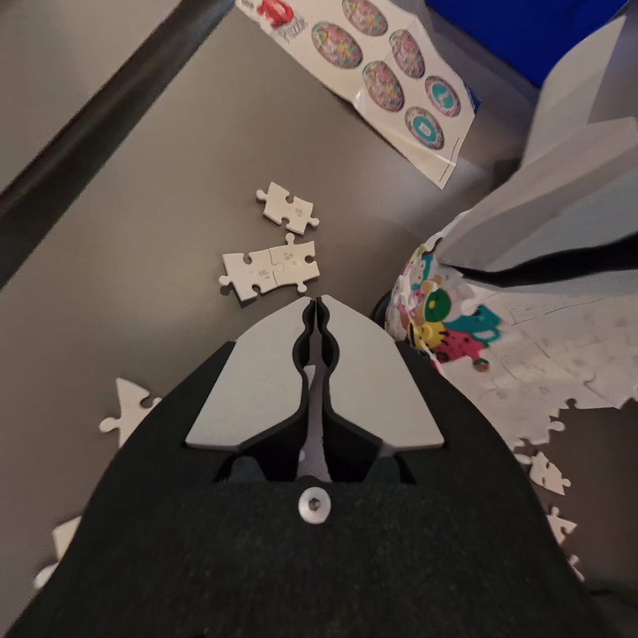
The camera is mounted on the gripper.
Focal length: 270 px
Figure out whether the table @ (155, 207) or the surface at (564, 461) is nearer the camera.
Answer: the table @ (155, 207)
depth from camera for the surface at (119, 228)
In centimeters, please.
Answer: 14 centimeters
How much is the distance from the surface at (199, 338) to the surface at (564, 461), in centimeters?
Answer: 31 centimeters
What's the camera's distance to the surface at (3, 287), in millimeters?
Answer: 117 millimeters
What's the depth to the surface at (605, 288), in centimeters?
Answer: 8 centimeters
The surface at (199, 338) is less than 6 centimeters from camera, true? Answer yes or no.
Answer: no
